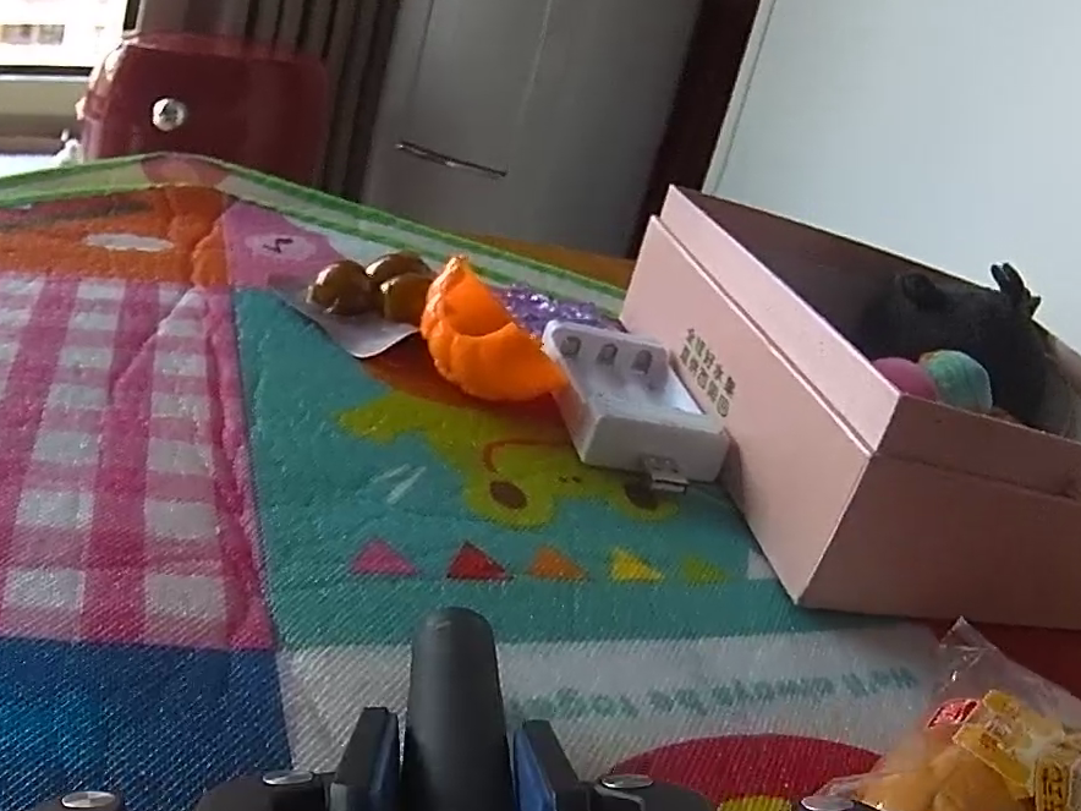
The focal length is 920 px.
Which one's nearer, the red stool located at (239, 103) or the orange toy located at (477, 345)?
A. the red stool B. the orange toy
B
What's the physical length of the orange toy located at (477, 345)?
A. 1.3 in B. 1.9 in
B
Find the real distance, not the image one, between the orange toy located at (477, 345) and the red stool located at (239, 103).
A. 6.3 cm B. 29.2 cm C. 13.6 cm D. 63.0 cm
D
